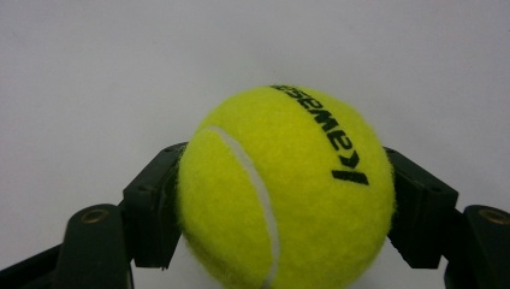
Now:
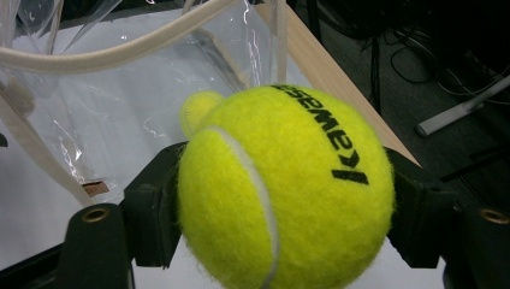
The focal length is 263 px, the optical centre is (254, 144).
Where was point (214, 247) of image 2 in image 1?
on the gripper
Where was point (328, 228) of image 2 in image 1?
moved
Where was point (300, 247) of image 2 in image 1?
moved
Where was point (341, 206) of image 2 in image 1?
moved
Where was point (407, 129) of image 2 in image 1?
out of view
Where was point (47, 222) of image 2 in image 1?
out of view
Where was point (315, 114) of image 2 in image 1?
on the gripper
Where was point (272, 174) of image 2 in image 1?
moved
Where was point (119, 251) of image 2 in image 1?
on the gripper
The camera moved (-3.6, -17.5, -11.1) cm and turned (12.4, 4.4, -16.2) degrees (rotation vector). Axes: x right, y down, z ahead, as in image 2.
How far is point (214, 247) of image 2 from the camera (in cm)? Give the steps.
Match in image 1: it moves with the camera, so can't triangulate
Depth ~ 6.4 cm
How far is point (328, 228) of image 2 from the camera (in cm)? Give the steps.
Match in image 1: it moved, so can't triangulate
Depth ~ 5.7 cm
